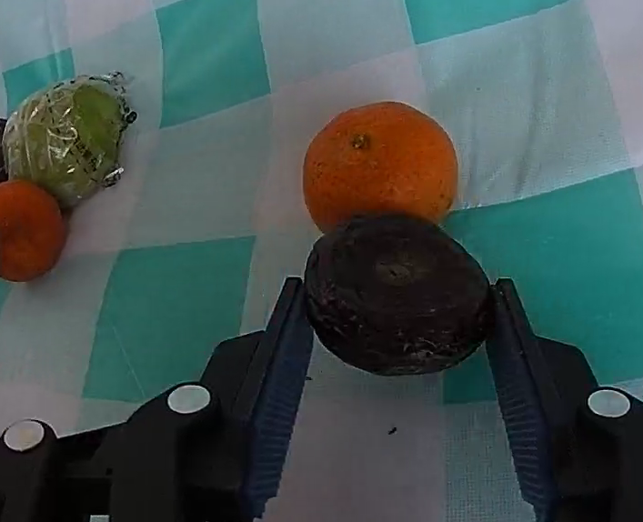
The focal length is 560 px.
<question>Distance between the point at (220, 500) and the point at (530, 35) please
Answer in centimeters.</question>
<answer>about 15.1 cm</answer>
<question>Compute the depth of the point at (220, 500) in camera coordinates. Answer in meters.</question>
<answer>about 0.073 m</answer>
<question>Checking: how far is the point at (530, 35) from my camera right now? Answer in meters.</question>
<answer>about 0.153 m</answer>
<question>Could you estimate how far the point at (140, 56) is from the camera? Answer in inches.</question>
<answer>about 9.3 in</answer>
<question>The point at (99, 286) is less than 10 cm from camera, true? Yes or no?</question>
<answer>no</answer>
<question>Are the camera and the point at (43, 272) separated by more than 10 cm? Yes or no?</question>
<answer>yes</answer>
